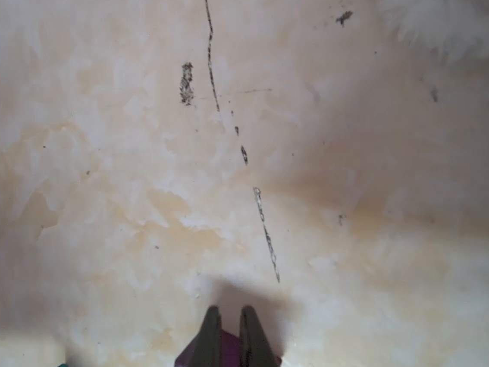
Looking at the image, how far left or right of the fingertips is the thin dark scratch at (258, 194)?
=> 0.6 inches right
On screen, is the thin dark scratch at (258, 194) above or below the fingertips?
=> above
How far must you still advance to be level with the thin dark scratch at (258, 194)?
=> 2.2 inches
